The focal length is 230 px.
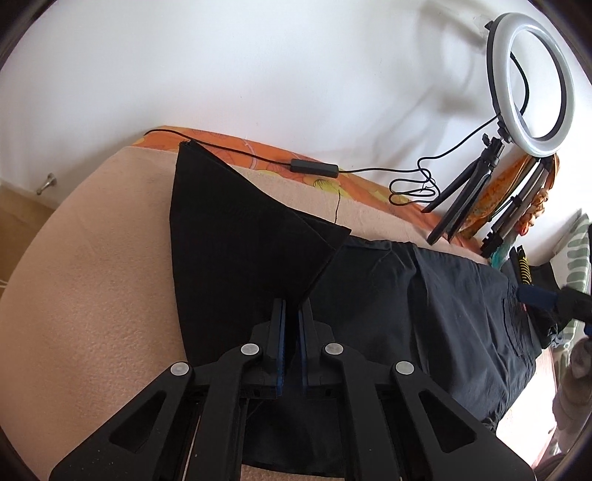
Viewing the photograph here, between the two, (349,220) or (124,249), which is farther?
(349,220)

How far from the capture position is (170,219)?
0.607 ft

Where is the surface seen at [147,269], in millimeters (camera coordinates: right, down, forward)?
(-110, 18, 148)

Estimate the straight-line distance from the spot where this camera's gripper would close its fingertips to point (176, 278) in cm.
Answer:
9.0

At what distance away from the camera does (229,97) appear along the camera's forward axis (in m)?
0.286

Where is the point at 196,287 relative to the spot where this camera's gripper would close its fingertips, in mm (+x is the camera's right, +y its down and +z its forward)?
(-70, -4, 23)

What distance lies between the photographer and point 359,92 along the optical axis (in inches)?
10.53

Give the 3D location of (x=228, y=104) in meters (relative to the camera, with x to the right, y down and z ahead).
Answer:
(-0.099, -0.222, 0.294)

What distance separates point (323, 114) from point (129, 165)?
11.17 inches

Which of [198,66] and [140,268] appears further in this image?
[198,66]

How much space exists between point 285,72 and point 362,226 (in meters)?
0.245

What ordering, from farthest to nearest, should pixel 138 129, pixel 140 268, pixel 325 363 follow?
pixel 138 129 > pixel 140 268 > pixel 325 363

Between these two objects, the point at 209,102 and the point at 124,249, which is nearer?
the point at 124,249

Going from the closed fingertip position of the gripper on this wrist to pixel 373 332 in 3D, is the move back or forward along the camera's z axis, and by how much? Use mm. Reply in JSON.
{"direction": "forward", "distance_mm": 32}

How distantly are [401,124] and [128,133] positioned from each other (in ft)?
1.632

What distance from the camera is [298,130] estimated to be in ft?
1.064

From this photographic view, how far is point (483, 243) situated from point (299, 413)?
53.1cm

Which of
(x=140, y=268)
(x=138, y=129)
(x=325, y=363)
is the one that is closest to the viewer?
(x=325, y=363)

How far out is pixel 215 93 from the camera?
27.9 cm

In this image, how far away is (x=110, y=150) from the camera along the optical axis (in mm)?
341

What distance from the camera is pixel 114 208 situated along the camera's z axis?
170 millimetres

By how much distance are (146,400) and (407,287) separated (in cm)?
23.4

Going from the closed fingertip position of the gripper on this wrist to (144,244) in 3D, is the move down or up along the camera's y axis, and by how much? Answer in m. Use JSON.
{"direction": "up", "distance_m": 0.037}

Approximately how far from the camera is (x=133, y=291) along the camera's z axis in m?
0.133

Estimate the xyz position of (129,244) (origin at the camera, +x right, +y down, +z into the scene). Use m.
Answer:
(-0.136, -0.002, 0.154)

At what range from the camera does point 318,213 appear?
0.253 m

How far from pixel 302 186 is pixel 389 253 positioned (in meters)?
0.135
